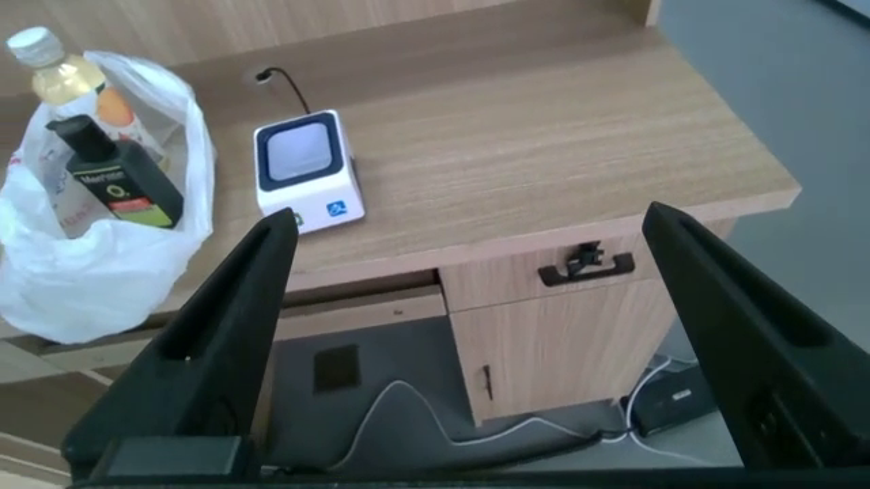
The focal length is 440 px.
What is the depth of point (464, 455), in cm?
97.8
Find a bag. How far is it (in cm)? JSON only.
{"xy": [91, 266], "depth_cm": 34.2}
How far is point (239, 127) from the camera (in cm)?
60.1
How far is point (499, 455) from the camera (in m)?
0.98
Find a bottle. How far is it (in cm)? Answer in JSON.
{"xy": [113, 167], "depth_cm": 43.0}
